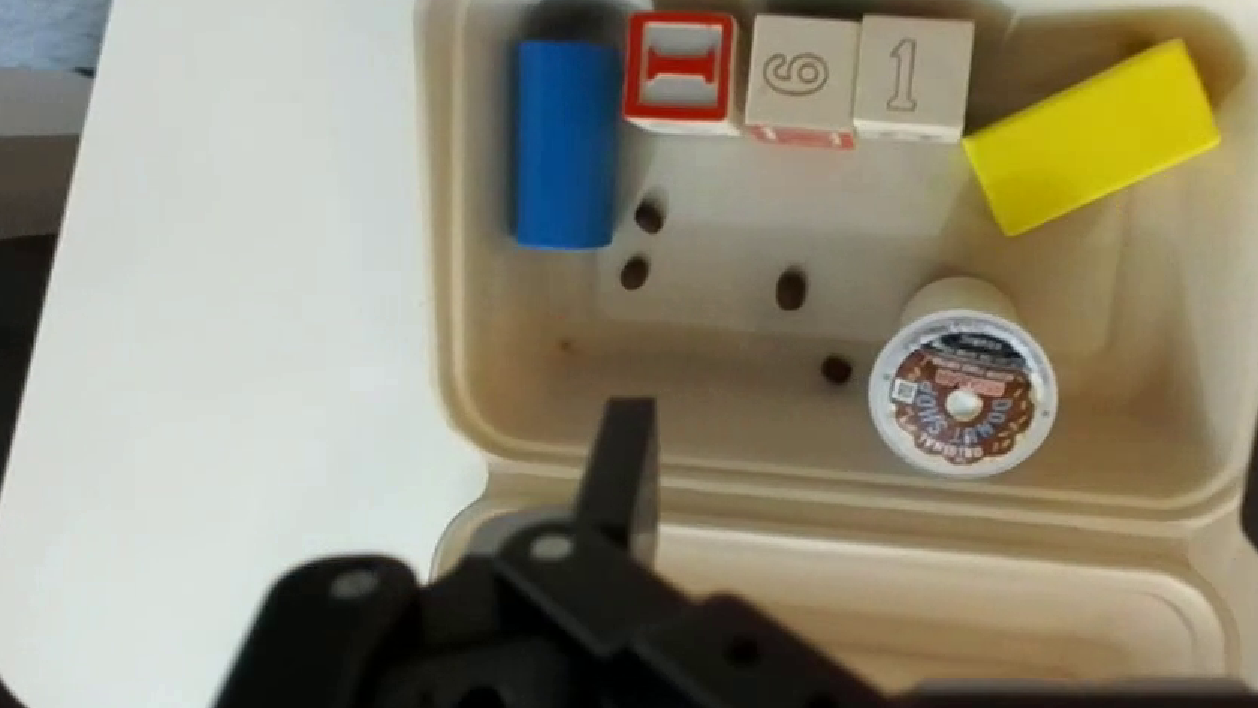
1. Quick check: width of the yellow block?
approx. 3.0 cm
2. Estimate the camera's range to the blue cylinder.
approx. 31.8 cm
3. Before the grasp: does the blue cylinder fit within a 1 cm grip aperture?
no
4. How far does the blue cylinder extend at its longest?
approx. 6.1 cm
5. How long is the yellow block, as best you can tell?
approx. 6.1 cm
